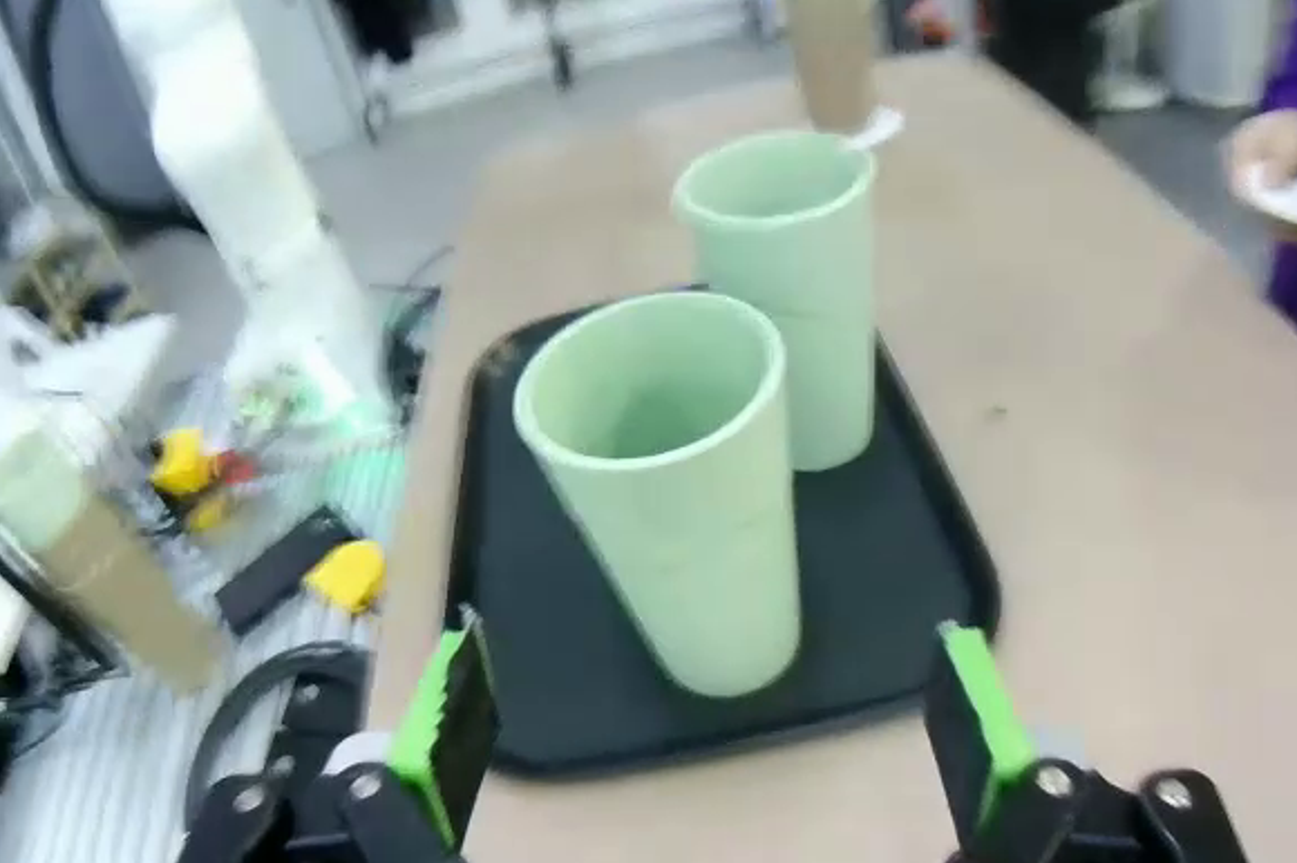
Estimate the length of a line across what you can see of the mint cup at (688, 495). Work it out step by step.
Physical size ≈ 7.6 cm
Edges: (560, 502), (790, 490)
Size in pixels = sqrt((790 - 560)^2 + (502 - 490)^2) = 230 px
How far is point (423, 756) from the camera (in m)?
0.098
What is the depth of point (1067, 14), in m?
1.777
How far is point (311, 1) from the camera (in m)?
3.180
